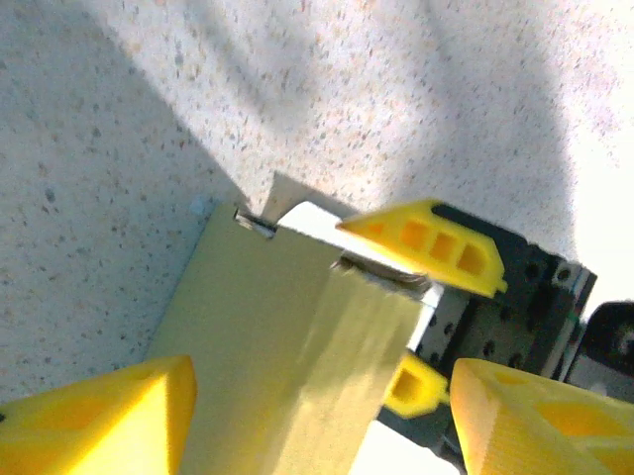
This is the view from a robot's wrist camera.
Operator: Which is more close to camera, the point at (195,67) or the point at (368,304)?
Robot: the point at (368,304)
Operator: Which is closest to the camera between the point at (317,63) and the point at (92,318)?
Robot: the point at (92,318)
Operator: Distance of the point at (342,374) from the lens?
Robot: 9.5 centimetres
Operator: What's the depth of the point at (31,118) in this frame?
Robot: 16.0 centimetres
